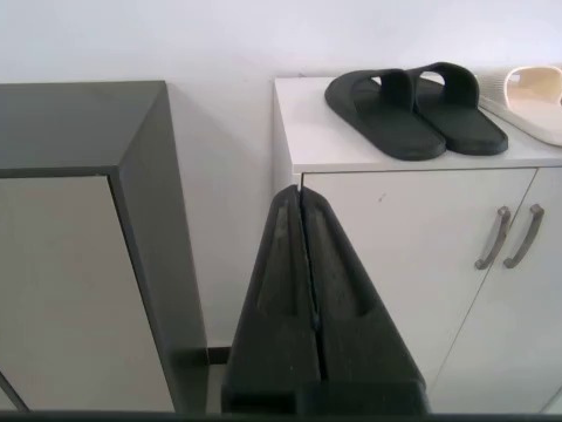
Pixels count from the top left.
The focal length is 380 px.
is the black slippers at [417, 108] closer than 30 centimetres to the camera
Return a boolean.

false

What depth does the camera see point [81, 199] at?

It's about 35.9 centimetres away.

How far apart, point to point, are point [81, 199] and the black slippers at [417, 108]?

I get 38.3 centimetres.

